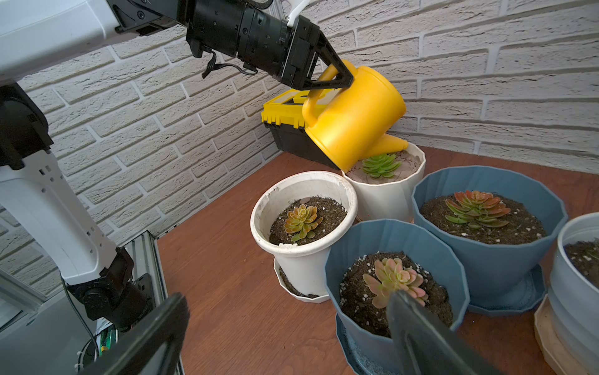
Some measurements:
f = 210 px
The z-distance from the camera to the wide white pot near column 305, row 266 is 294 mm.
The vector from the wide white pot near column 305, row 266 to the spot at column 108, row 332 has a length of 445 mm.
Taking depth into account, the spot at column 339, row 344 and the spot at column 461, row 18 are 605 mm apart.
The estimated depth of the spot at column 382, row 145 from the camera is 330 mm.
